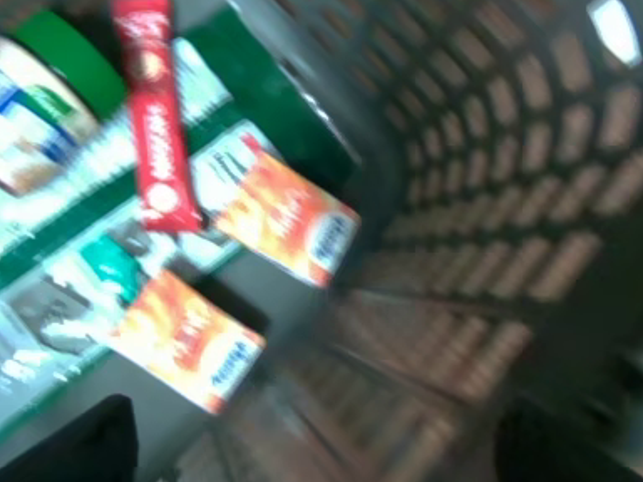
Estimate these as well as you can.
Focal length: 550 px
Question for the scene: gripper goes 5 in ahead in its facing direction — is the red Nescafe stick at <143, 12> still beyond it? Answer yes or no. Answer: yes
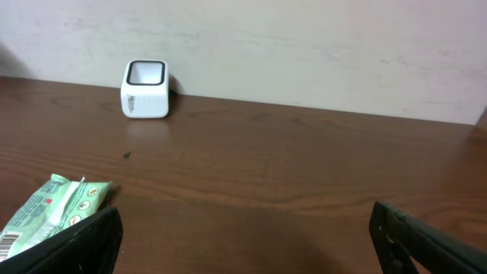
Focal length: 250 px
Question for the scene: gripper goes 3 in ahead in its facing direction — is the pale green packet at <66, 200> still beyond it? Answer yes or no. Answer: yes
